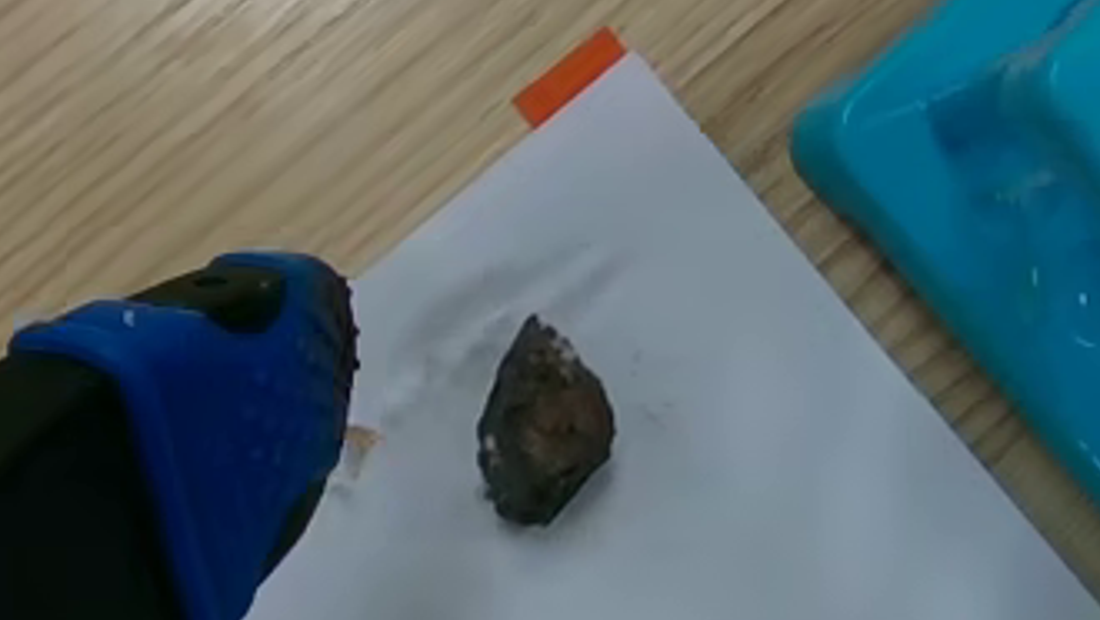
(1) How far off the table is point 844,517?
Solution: Point 844,517 is 0.0 cm above the table.
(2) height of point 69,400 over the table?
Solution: Measured up from the table, point 69,400 is at 11.4 cm.
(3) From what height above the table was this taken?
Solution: The camera is 20.2 cm above the table.
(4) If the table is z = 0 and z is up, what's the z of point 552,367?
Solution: Measured up from the table, point 552,367 is at 1.9 cm.
